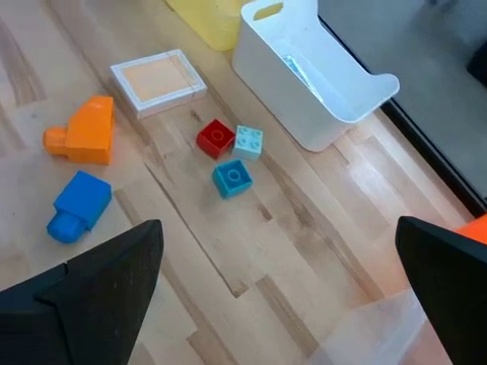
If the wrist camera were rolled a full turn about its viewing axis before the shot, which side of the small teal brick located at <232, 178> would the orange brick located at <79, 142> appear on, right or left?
left
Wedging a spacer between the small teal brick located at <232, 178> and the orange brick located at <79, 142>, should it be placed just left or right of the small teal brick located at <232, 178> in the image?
left
